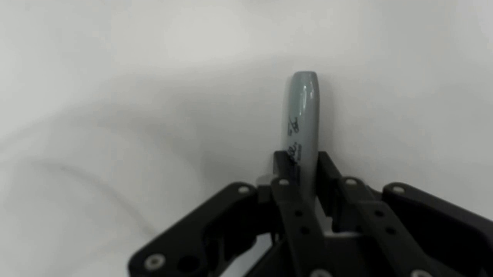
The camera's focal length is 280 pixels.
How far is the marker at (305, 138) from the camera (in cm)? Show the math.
True size ~ 1.7 cm
Opposite edges: (287, 137), (318, 139)
Size in the image = sqrt((318 - 287)**2 + (139 - 137)**2) = 31 px
Depth = focal length * true size / size in the image = 280 * 1.7 / 31 = 15.4 cm
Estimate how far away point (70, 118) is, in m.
0.162
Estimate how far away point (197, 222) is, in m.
0.100
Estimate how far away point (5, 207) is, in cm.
16.9
